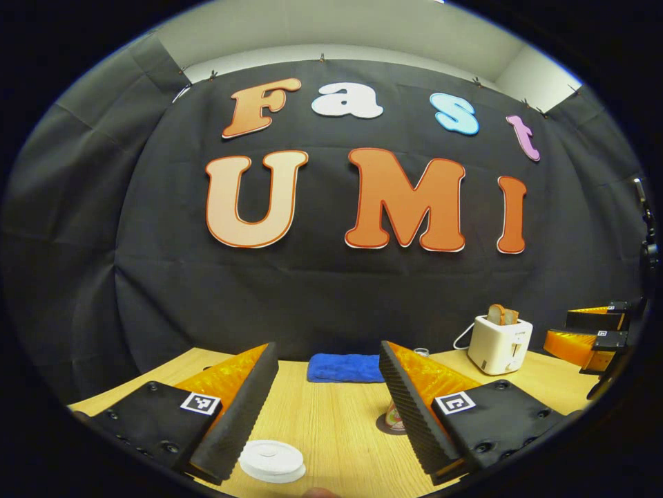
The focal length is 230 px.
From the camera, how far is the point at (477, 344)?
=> Close to 49.5 cm.
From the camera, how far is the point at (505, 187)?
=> Close to 57.2 cm.
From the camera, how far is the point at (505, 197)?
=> Close to 57.4 cm.
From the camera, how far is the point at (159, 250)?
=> Close to 59.0 cm.
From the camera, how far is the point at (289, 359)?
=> Close to 63.0 cm.
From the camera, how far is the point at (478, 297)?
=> Close to 59.8 cm.
